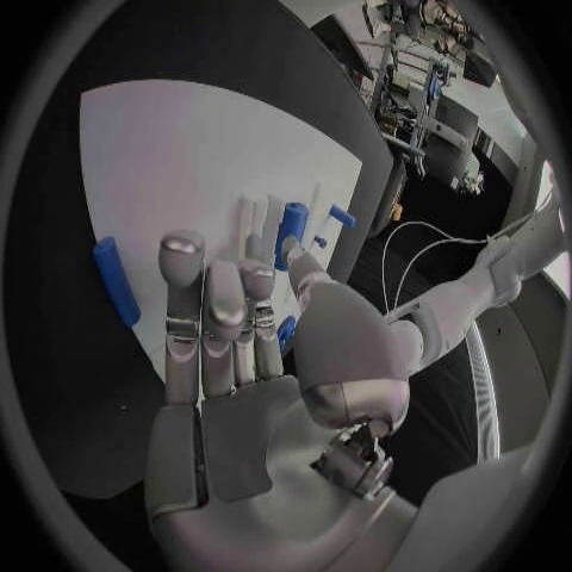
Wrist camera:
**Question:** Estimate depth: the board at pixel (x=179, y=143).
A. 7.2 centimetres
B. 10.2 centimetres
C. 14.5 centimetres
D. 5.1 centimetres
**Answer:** A

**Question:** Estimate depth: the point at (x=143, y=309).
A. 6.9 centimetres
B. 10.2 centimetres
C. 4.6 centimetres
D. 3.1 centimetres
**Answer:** B

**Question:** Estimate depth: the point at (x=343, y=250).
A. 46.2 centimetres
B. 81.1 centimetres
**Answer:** A

